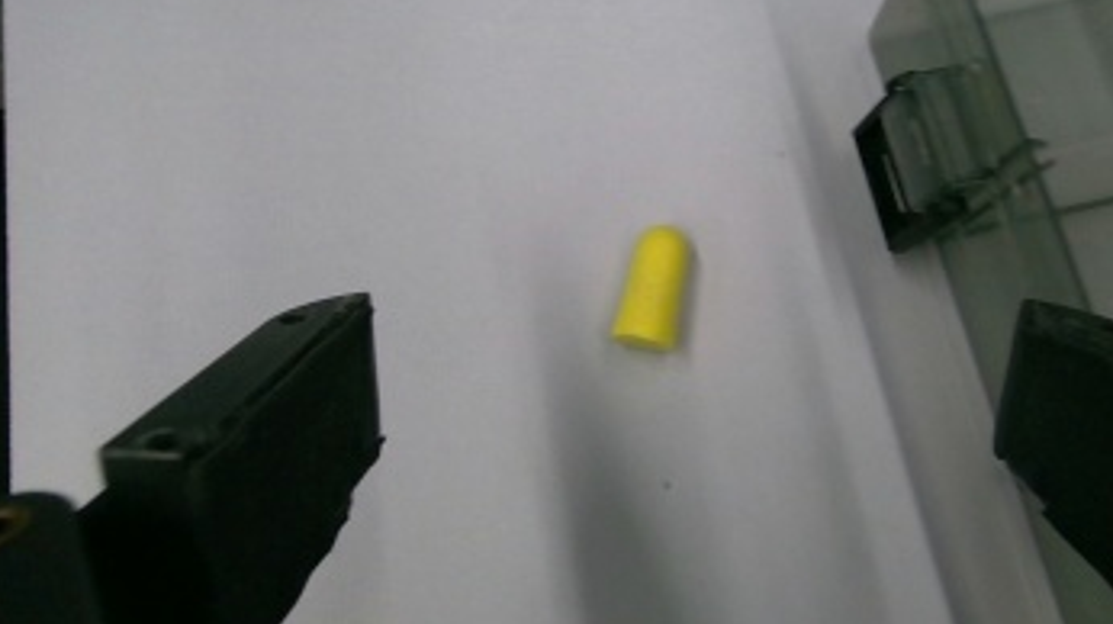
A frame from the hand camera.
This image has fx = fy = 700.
Planning a pinch grasp on the yellow earplug at (661, 255): how wide is it (cm)? -> 1.1 cm.
Depth reading at the yellow earplug at (661, 255) (cm)? -> 13.7 cm.
